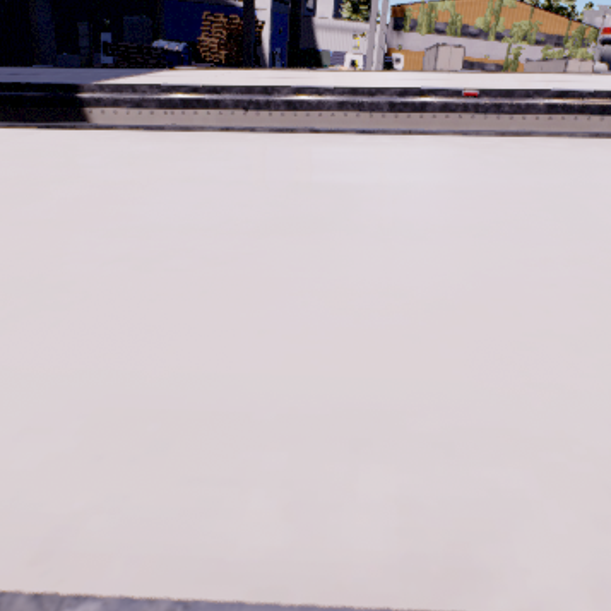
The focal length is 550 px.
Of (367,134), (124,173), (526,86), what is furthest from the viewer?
(526,86)

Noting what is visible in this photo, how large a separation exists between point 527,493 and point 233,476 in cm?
35

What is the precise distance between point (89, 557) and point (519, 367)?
636mm

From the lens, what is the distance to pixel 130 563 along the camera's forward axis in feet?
2.00

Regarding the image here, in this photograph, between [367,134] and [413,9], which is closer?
[367,134]

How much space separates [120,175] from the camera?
2.09 meters

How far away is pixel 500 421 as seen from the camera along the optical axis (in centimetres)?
76

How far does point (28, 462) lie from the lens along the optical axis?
75cm

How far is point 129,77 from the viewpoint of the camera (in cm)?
619

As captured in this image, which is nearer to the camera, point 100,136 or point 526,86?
point 100,136

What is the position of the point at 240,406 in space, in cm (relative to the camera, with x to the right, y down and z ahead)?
(-9, 14, 83)

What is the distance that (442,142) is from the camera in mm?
2579

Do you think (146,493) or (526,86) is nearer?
(146,493)

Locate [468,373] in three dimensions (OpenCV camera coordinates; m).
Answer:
(0.26, 0.10, 0.86)

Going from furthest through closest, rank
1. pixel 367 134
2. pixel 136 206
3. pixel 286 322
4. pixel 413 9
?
pixel 413 9 > pixel 367 134 > pixel 136 206 > pixel 286 322

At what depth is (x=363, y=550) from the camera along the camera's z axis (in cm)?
60

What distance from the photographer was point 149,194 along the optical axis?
1.85 metres

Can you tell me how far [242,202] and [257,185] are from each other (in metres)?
0.21

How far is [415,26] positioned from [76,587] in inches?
2719

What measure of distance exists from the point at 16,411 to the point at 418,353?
0.60 metres

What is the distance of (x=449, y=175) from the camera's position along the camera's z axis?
2.00 meters

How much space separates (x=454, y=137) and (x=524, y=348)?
2056 millimetres

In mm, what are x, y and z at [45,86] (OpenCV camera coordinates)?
(-2484, -2139, 5360)
